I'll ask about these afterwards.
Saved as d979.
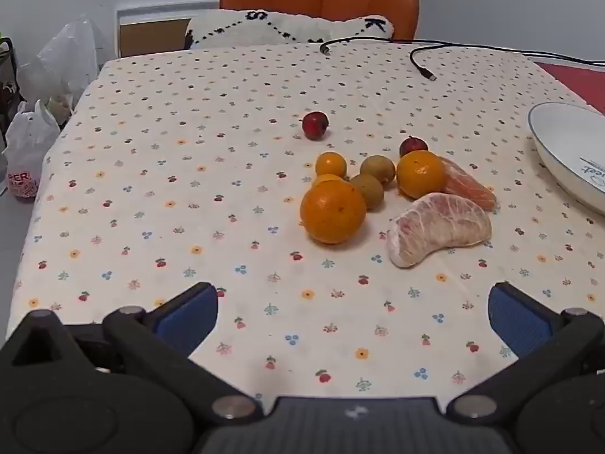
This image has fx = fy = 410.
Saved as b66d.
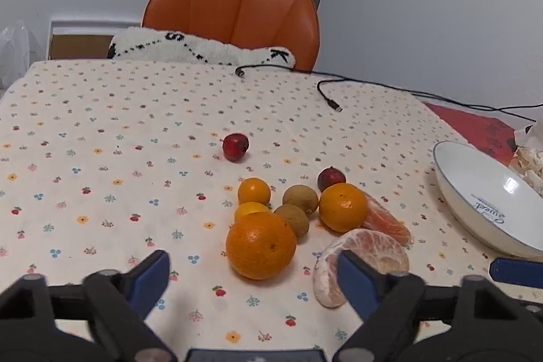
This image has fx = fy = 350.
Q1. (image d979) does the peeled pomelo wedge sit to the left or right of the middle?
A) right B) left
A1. A)

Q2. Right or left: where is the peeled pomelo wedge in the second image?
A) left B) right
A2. B)

